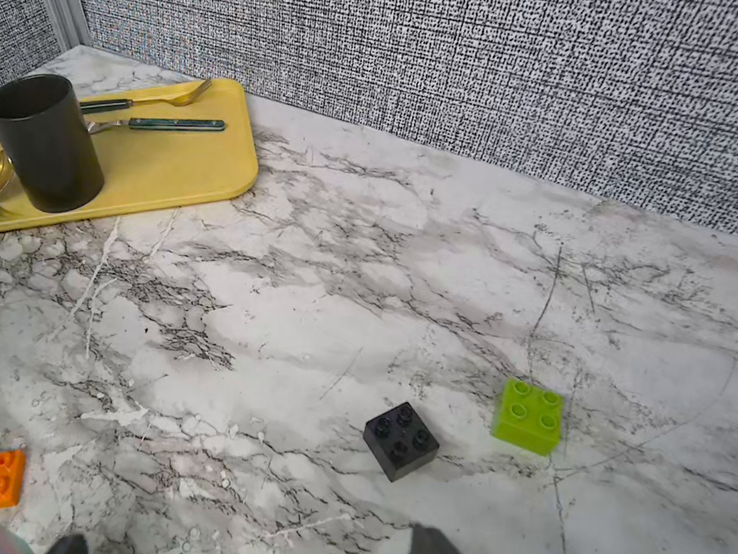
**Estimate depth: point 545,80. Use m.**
Point 545,80 sits about 0.491 meters away.

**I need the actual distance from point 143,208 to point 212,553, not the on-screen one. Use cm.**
The distance is about 30.7 centimeters.

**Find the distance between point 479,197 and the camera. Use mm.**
It's about 485 millimeters away.

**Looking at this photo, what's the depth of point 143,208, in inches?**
Approximately 16.7 inches.

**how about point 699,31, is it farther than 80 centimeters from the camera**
No.

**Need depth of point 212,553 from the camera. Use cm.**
I'd say 25.0 centimeters.

